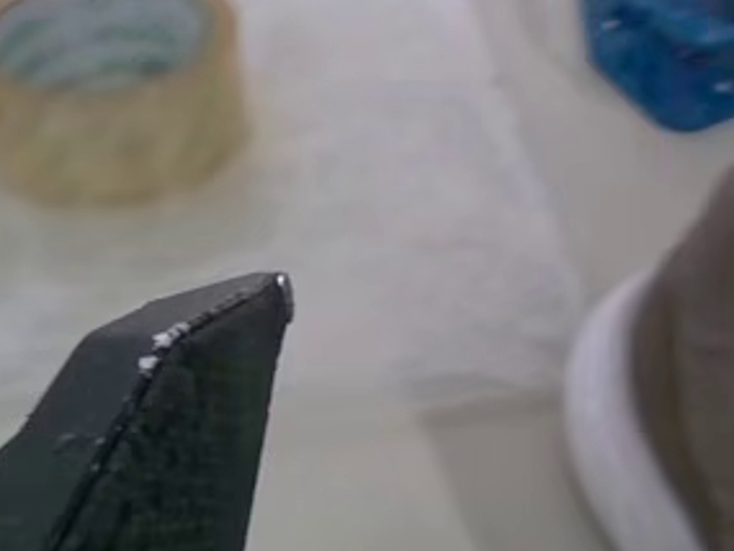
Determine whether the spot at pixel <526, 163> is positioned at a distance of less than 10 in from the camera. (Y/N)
N

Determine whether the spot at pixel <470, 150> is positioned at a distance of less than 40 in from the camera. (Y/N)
Y

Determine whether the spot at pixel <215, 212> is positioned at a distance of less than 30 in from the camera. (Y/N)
Y

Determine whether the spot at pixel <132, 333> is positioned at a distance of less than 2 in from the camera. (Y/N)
N

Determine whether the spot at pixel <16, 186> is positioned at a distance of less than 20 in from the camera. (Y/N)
Y

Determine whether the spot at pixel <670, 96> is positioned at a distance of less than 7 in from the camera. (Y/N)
N

